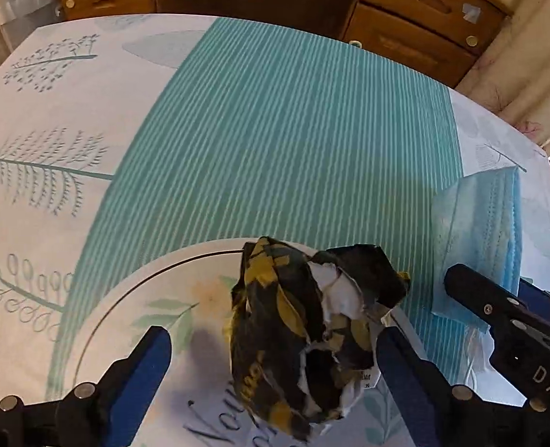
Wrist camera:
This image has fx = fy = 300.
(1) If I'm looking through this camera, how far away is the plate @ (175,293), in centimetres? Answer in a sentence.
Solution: In camera coordinates, the plate @ (175,293) has a depth of 13.4 cm.
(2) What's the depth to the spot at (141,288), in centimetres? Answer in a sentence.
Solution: The spot at (141,288) has a depth from the camera of 13.3 cm.
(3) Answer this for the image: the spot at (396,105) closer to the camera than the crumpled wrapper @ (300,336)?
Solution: No.
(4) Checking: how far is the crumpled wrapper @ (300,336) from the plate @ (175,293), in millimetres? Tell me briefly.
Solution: Straight-line distance, the crumpled wrapper @ (300,336) to the plate @ (175,293): 76 mm.
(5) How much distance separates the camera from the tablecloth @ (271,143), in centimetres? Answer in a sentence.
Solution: The tablecloth @ (271,143) lies at roughly 17.4 cm from the camera.
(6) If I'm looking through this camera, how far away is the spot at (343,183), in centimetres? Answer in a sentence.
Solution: The spot at (343,183) sits 17.0 cm from the camera.
